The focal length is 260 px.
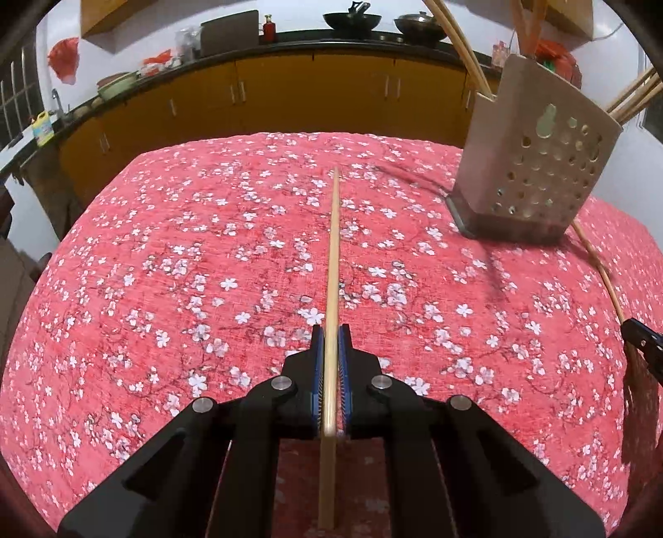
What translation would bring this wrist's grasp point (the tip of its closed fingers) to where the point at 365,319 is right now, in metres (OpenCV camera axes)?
(0.019, -0.007, 0.008)

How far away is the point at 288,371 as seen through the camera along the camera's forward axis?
8.2 centimetres

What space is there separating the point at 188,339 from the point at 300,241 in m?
0.099

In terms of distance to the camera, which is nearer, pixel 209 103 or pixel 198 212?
pixel 198 212

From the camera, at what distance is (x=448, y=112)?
1.061 m

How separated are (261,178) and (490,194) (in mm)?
200

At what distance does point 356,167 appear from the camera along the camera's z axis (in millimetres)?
242

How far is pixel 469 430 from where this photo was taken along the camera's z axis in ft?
0.167

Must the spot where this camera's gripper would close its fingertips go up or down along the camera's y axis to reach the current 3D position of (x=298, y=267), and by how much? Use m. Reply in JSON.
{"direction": "up", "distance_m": 0.036}

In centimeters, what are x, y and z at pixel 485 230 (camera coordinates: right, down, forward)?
(12.4, -3.1, 17.7)

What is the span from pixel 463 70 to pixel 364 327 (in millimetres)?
1409

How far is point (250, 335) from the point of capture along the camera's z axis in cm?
13.1

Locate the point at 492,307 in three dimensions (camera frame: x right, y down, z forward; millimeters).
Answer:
(105, 25, 141)

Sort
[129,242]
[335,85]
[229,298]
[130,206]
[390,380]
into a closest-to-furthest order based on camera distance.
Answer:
[390,380] < [229,298] < [129,242] < [130,206] < [335,85]

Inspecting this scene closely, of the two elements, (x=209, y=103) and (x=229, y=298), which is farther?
(x=209, y=103)

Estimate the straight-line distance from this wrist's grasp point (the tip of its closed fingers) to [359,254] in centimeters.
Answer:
6.2

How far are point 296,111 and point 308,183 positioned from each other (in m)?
1.155

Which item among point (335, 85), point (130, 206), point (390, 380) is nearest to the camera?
point (390, 380)

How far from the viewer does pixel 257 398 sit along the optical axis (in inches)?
2.59

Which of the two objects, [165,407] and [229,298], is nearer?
[165,407]

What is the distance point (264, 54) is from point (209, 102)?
1.298 ft

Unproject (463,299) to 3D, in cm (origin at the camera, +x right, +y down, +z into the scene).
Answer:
(8.4, 2.0, 14.6)

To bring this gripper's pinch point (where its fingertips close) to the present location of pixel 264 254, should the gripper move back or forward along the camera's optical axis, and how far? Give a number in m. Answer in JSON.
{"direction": "forward", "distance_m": 0.038}

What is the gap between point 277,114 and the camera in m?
1.122

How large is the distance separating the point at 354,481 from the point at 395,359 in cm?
6.6

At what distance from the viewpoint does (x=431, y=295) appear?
0.488 ft

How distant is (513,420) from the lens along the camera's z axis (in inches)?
3.73
